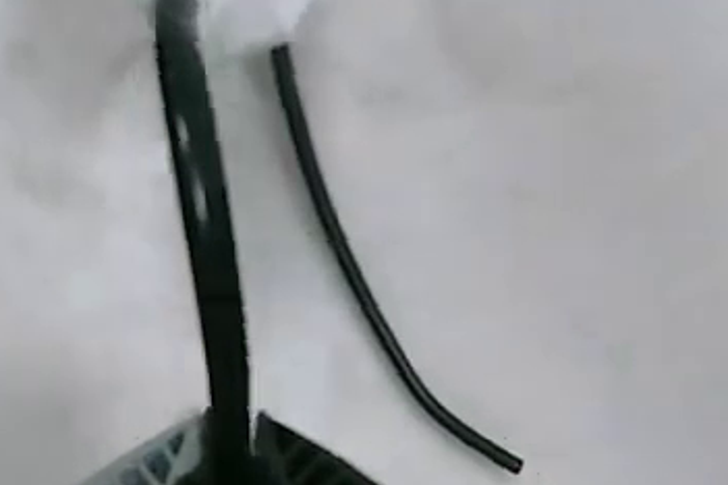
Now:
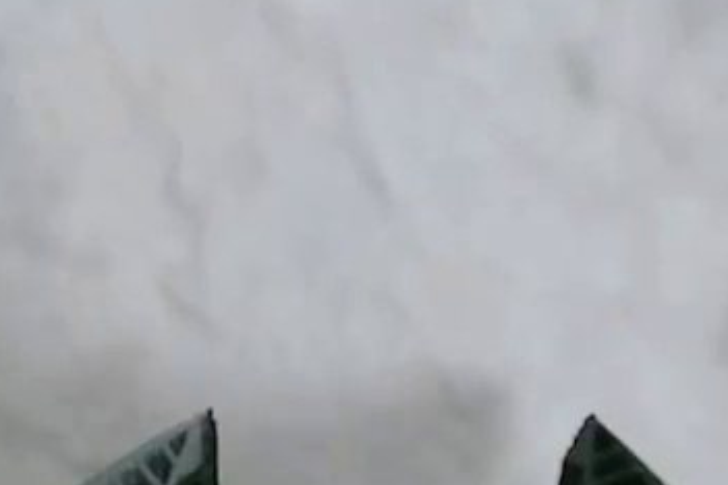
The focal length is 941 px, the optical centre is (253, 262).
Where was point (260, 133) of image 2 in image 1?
out of view
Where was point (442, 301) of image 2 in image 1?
[19, 348]
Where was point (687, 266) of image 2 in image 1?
[147, 266]
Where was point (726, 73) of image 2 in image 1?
[107, 139]
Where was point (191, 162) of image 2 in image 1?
out of view
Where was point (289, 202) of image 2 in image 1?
out of view
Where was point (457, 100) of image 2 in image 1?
out of view
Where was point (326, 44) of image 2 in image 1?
out of view
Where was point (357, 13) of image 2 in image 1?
out of view
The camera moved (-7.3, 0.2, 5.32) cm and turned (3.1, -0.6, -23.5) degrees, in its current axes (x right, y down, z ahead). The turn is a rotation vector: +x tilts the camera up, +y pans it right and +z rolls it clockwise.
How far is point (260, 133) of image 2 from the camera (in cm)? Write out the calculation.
Match in image 1: out of view, so can't triangulate
Depth ≈ 12.9 cm
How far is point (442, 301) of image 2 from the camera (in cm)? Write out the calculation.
Match in image 1: (19, 348)
Lens distortion: small
Corrected for the turn = (19, 348) rotated by (-3.1, 0.6, 23.5) degrees = (3, 299)
Disparity in x = 3 - 442 = -439 px
Pixels from centre = 3 - 253 = -250 px
Depth = (focal length * move right - pixels from centre * move ahead) / disparity = (941 * (-7.3) - (-250) * 5.32) / (-439) = (-6869.3 - (-1330)) / (-439) = -5539.3 / (-439) = 12.6 cm
